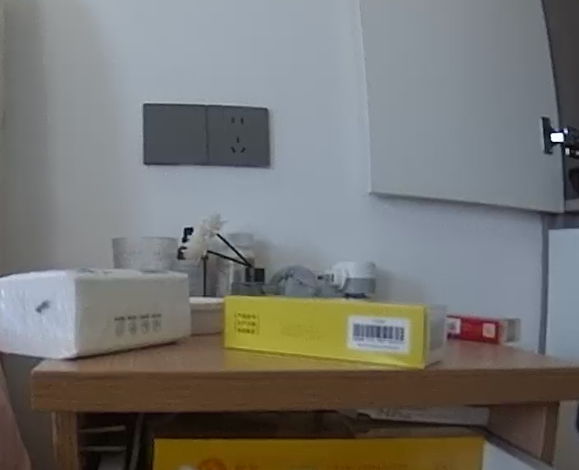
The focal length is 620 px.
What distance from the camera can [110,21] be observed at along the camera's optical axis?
0.800 m

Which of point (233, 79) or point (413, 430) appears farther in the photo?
point (233, 79)

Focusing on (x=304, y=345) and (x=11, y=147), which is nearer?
(x=304, y=345)

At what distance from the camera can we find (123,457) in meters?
0.393

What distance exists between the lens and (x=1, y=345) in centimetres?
40.2

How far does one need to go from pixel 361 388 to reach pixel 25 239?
54.8cm

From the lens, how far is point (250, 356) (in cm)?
42.3

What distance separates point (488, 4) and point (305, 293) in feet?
1.927

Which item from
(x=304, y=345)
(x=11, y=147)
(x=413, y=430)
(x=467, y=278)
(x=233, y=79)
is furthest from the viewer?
(x=467, y=278)

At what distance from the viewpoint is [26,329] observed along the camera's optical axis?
39.1 centimetres

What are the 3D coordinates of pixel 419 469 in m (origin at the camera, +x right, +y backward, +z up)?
(0.107, -0.447, -0.176)

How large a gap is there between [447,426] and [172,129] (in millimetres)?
524

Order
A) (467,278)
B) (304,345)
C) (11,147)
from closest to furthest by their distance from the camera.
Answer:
(304,345), (11,147), (467,278)

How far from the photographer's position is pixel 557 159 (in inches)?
37.26

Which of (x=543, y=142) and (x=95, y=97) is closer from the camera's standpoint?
(x=95, y=97)

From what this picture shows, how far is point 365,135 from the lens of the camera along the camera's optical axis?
34.40 inches

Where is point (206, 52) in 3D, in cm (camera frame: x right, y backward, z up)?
(-10.6, -83.3, 25.8)

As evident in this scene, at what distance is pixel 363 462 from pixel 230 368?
0.144m

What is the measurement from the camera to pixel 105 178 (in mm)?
786

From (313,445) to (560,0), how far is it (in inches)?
36.79

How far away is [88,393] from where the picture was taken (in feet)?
1.106

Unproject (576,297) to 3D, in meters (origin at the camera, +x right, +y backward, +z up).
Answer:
(0.450, -0.877, -0.074)

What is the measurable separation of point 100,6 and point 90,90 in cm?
13.0
